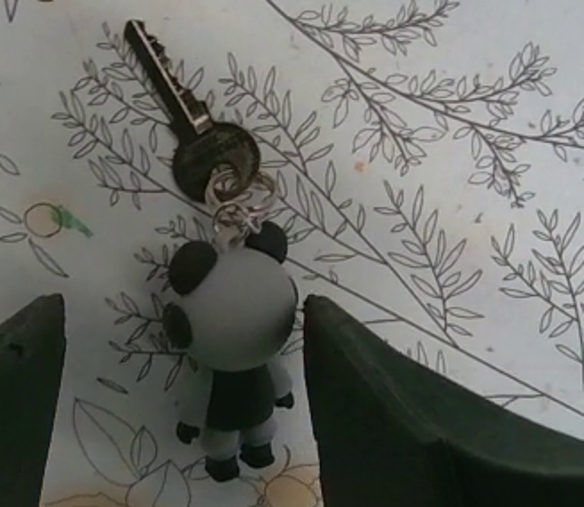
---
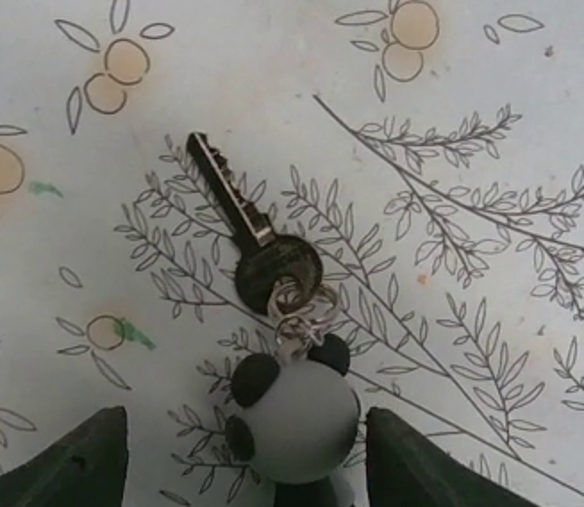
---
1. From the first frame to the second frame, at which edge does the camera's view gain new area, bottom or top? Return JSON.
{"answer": "top"}
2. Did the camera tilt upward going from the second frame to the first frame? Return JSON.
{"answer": "no"}
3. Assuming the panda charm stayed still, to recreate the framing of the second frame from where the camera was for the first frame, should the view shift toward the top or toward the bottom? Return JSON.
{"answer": "toward the top"}
